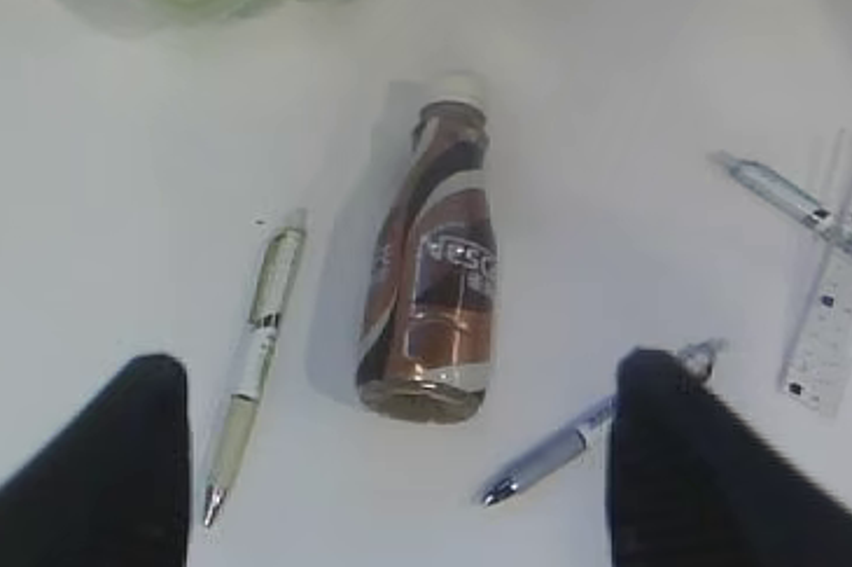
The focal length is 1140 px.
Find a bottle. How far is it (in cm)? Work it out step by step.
Location: (430, 271)
Endpoints: (374, 244), (494, 258)
Size in the image = √((494 - 374)² + (258 - 244)²) = 121 px
Physical size ≈ 5.5 cm
Distance = focal length · physical size / size in the image = 1140 · 5.5 / 121 = 51.8 cm
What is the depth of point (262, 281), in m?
0.53
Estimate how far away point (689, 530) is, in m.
0.09
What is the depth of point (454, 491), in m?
0.51
